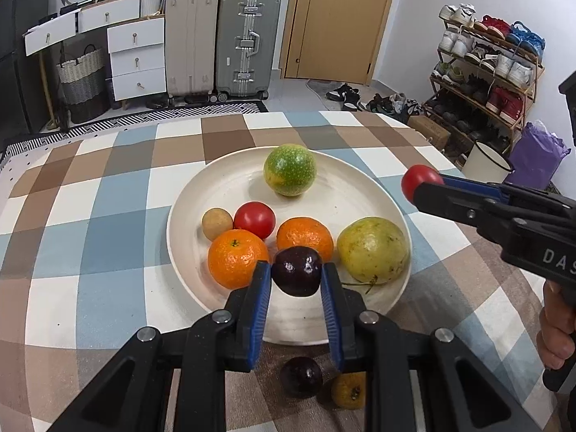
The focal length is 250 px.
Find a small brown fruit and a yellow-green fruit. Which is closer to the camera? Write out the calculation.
Small brown fruit: pixel (217, 224), depth ≈ 22.6 cm
Yellow-green fruit: pixel (372, 249), depth ≈ 20.2 cm
Comparison: 20.2 < 22.6
Closer to the camera: yellow-green fruit
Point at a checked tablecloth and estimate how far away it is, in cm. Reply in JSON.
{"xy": [98, 234], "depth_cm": 21.9}
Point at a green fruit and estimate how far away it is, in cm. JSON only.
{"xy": [289, 170], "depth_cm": 26.8}
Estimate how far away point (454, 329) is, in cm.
20.8
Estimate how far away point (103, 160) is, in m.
0.300
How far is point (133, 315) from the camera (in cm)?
17.4
